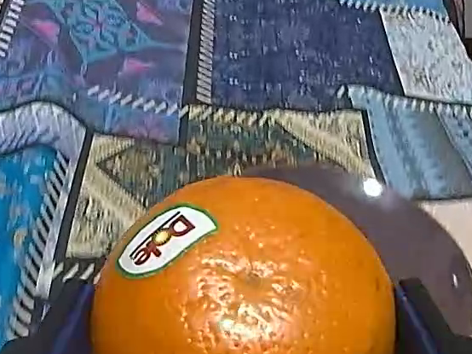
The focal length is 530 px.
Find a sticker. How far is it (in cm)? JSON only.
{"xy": [181, 227], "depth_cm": 10.2}
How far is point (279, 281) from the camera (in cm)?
9.2
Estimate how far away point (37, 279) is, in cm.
29.3
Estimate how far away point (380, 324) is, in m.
0.095
